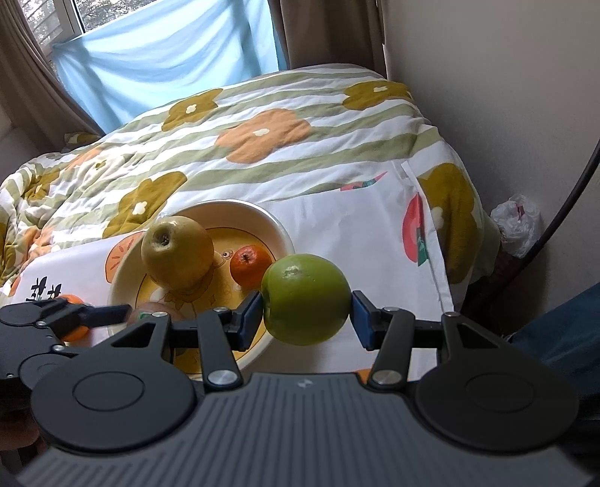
Find the depth of the point at (76, 138). [centimeters]
123.1
How much farther from the viewer is the point at (338, 109) than the green apple near (306, 299) (centimeters)?
68.9
is the point at (392, 66) closer than 60 centimetres to the camera
no
Which sits further from the lens, the point at (218, 26) or the point at (94, 165)?
point at (218, 26)
What depth does the camera see the point at (154, 61) at (centimeters)?
115.5
